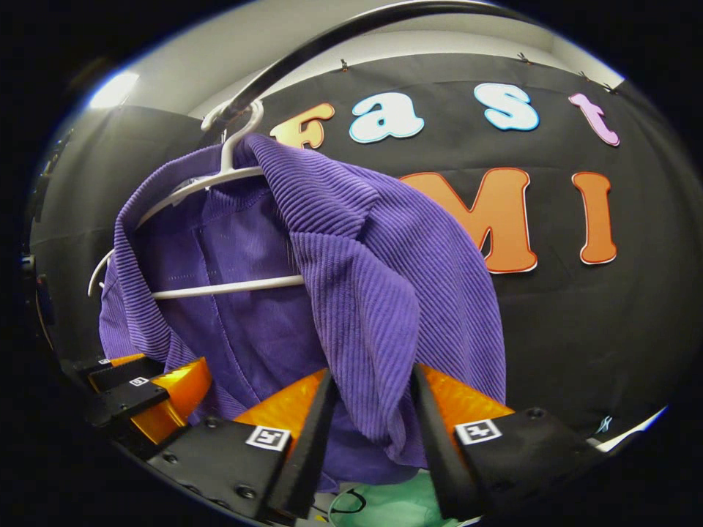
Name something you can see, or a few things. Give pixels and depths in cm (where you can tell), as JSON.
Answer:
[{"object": "green hamper", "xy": [393, 504]}, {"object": "hanger", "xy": [225, 288]}, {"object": "jacket", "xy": [393, 277], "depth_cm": 11.7}, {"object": "black rail", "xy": [304, 55]}]

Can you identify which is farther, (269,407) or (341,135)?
(341,135)

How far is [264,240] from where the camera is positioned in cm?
17.5

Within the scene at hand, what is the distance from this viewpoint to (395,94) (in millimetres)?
604

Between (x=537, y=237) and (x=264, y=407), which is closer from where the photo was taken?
(x=264, y=407)

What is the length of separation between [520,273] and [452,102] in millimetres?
650

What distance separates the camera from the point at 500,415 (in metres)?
0.061

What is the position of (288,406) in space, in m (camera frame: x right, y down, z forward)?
(-0.031, 0.075, 0.087)

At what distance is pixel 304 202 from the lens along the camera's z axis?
125mm

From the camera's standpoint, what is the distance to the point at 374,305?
0.364 feet

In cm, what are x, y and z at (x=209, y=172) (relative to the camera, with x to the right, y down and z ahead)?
(-13.2, -9.5, 17.0)

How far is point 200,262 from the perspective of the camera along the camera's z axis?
0.645 feet

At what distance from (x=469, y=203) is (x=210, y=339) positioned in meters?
0.651

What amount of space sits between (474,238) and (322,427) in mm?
615

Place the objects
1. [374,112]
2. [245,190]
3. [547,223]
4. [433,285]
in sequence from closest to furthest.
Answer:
[433,285] → [245,190] → [547,223] → [374,112]

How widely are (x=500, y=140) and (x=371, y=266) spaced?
694 millimetres

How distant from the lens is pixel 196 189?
0.534ft

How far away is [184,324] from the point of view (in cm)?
19.2
